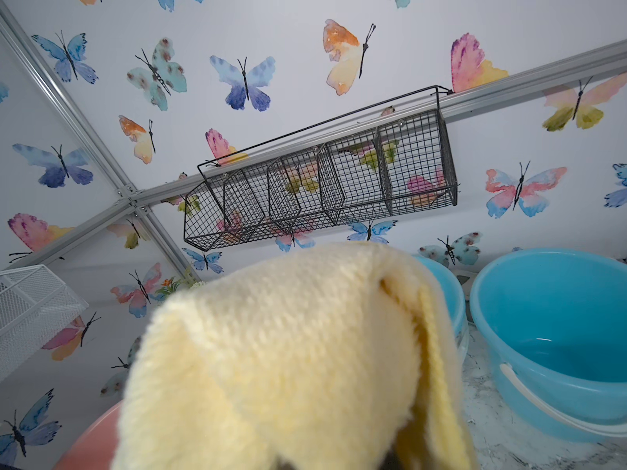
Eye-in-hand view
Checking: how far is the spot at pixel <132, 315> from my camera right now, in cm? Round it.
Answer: 78 cm
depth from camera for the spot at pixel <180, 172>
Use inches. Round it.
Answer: 29 in
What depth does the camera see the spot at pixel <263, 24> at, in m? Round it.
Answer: 0.50 m
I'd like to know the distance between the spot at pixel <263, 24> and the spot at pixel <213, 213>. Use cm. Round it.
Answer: 44 cm
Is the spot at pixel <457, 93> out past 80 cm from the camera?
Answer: Nope
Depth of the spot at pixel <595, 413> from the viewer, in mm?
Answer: 259 mm
